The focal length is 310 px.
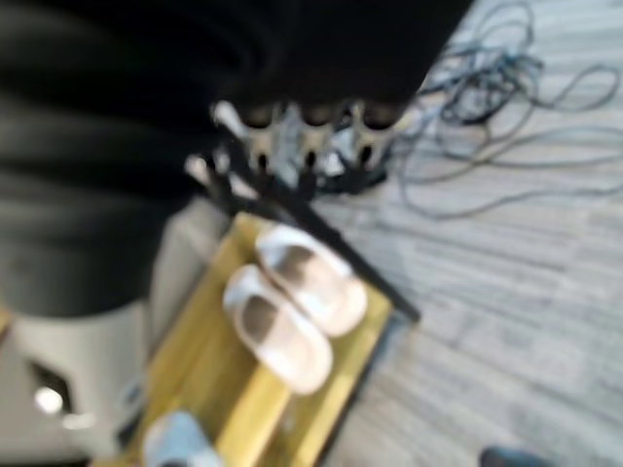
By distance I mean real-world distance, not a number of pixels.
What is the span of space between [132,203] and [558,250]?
0.730 metres

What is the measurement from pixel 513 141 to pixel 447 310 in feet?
1.404

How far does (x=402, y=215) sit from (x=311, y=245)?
0.414 metres

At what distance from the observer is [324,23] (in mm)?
66

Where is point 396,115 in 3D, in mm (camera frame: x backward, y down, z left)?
(-100, -43, -32)

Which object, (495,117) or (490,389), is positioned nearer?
(490,389)

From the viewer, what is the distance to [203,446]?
45.8 centimetres

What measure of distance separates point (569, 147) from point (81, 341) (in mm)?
874

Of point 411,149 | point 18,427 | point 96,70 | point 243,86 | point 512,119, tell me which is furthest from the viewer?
point 411,149

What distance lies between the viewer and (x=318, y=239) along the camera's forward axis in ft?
1.135

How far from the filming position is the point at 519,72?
2.569 ft

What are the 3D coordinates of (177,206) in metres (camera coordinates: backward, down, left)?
(-0.079, -0.011, 0.031)

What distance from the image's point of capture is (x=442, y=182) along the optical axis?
77.2cm

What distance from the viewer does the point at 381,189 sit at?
875 mm

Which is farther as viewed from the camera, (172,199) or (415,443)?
(415,443)

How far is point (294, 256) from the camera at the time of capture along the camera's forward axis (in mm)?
489

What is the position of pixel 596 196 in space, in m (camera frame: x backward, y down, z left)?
(-0.582, -0.099, -0.566)

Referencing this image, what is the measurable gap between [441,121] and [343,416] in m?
0.800

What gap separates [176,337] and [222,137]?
0.532 meters

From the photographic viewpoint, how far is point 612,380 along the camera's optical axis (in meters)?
0.468

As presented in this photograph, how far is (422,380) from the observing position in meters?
0.611

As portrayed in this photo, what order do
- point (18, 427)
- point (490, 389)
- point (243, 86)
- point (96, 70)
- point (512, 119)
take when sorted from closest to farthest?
1. point (96, 70)
2. point (243, 86)
3. point (18, 427)
4. point (490, 389)
5. point (512, 119)
